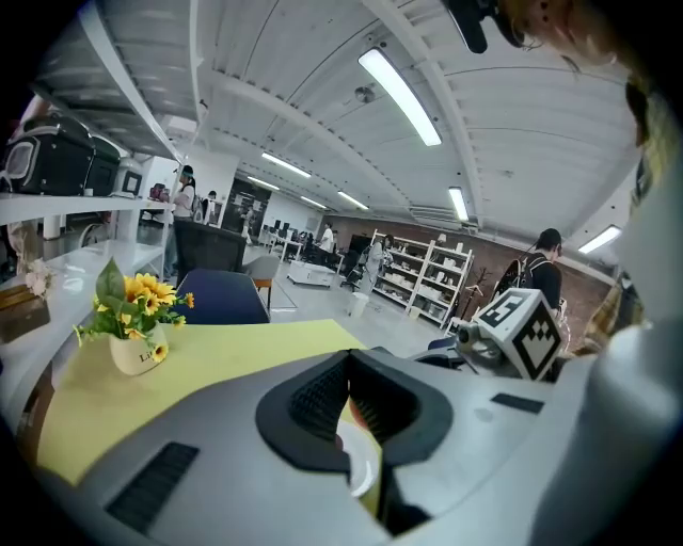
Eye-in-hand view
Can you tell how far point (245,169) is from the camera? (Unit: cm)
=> 428.0 centimetres
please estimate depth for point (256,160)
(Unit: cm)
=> 379.7 centimetres
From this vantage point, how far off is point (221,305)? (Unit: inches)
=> 22.3 inches
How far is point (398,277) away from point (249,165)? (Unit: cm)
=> 591.0 centimetres
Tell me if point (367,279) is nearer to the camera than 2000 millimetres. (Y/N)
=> N
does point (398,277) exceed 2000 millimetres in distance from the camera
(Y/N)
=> Y
